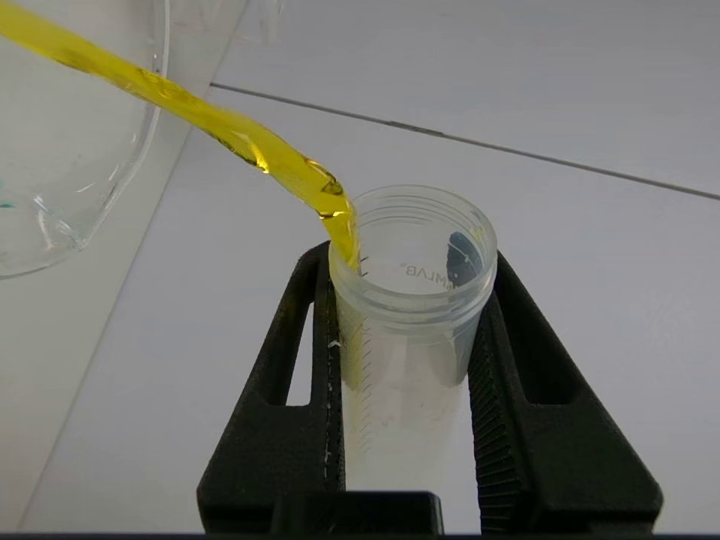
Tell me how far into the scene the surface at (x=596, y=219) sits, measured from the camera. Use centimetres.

37.3

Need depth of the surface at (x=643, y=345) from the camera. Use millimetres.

339

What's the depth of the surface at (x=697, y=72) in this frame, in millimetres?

428

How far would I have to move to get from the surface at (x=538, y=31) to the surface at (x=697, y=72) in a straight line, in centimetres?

14.3

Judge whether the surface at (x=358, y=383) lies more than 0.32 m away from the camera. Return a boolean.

False

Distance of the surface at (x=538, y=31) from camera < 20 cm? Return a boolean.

False

